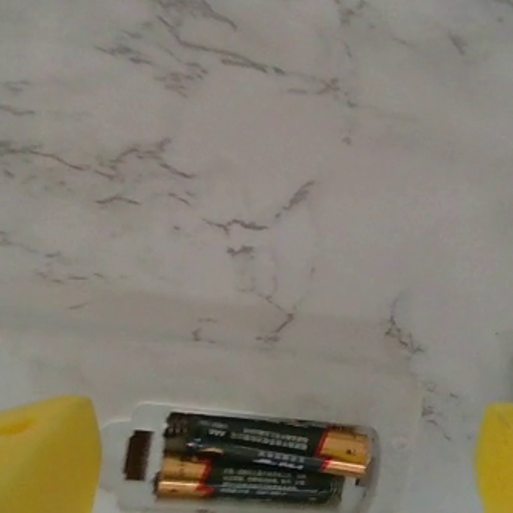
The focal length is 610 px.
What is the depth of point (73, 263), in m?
0.15
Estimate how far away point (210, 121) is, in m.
0.15
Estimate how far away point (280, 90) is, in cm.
15.9
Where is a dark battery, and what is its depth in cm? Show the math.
Location: (184, 478)
Edge pixels: (157, 476), (342, 484)
Size in the image = √((342 − 157)² + (484 − 476)²) = 185 px
Physical size ≈ 4.5 cm
Depth = focal length × physical size / size in the image = 610 × 4.5 / 185 = 14.8 cm
